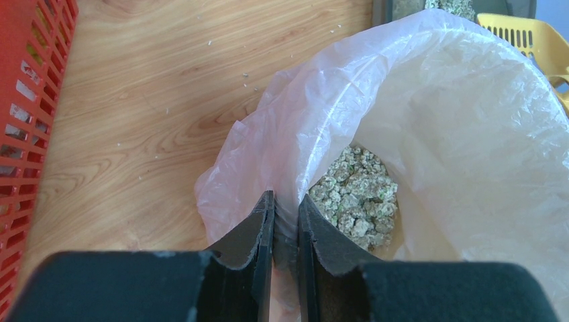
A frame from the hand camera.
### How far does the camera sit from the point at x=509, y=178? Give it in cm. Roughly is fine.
24 centimetres

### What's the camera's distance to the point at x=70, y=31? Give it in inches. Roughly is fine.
11 inches

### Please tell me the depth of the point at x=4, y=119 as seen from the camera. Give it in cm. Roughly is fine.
20 centimetres

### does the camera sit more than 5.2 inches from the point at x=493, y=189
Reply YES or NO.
YES

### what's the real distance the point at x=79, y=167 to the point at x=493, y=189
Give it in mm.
410 millimetres

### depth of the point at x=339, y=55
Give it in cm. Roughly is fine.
14 centimetres

